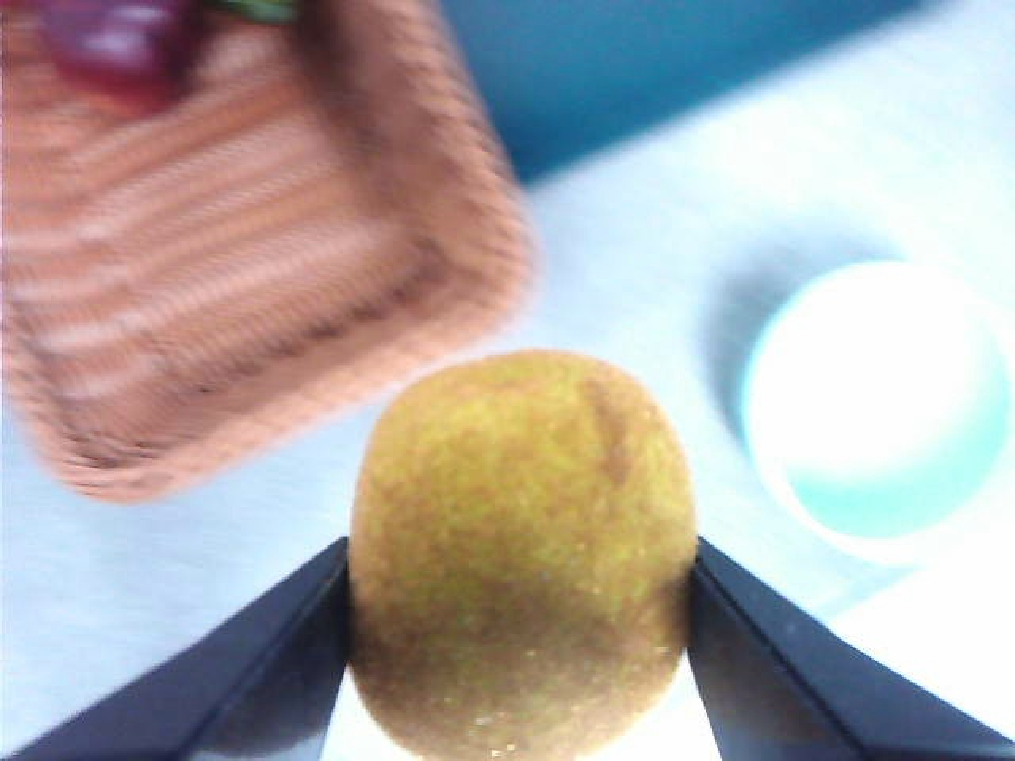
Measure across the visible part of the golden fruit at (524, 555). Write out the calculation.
Real span ≈ 5.0 cm
Opposite edges: (349, 555), (693, 555)
Span in pixels = 693 − 349 = 344 px
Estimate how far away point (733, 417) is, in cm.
34.8
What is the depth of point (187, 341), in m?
0.316
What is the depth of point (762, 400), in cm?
34.3
